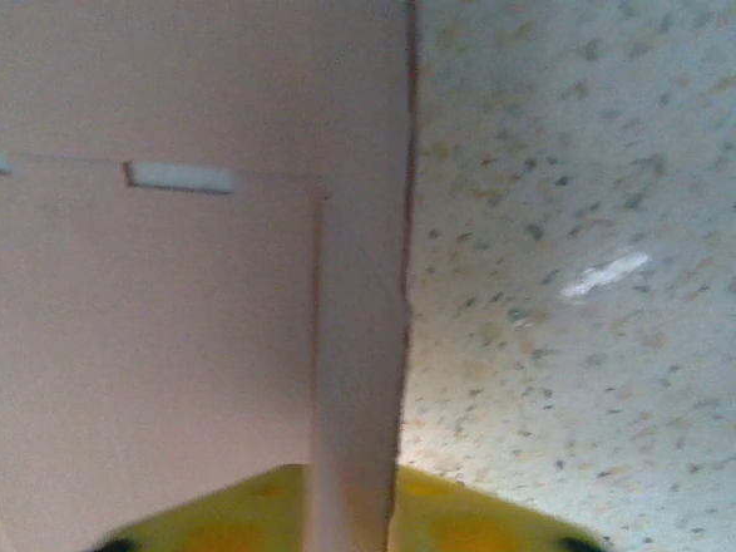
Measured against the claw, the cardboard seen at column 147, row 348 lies left.
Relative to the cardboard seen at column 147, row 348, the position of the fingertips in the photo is lower.
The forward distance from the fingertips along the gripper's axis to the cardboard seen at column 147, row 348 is 0.9 inches.
